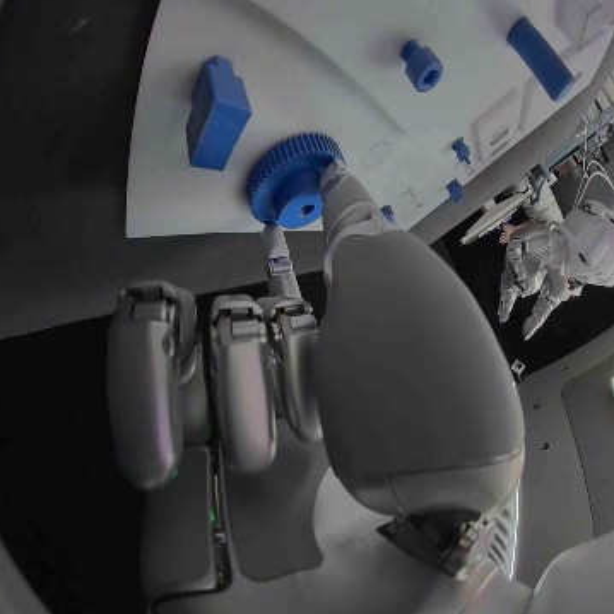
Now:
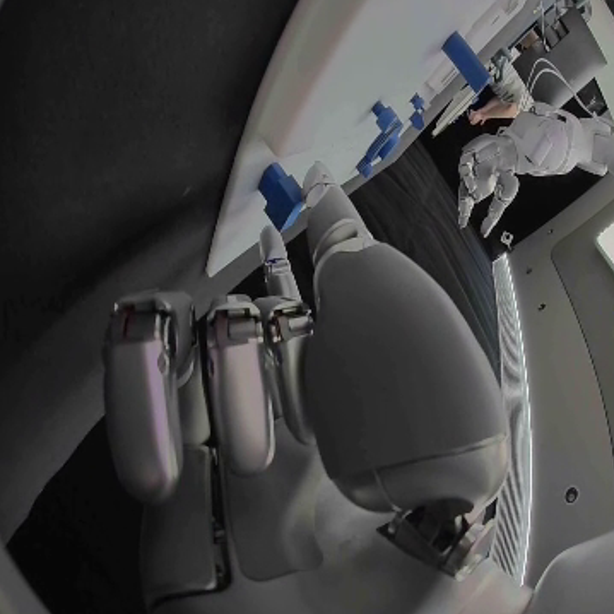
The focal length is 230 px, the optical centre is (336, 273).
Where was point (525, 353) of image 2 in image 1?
[521, 492]
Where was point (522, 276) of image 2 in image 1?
[528, 410]
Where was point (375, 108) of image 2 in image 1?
[409, 54]
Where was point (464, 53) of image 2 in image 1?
[538, 46]
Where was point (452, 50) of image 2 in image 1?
[521, 40]
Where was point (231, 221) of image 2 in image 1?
[158, 150]
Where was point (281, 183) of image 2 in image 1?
[222, 81]
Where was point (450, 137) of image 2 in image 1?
[477, 253]
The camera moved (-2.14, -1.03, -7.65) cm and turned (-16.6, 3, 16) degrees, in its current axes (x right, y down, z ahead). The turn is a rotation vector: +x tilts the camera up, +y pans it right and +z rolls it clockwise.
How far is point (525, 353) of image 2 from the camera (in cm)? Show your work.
Same point in image 1: (521, 492)
Lens distortion: too large to triangulate
Depth by eye ≈ 146.5 cm
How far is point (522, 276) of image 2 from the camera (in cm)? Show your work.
Same point in image 1: (528, 410)
Lens distortion: too large to triangulate
Depth by eye ≈ 207.6 cm
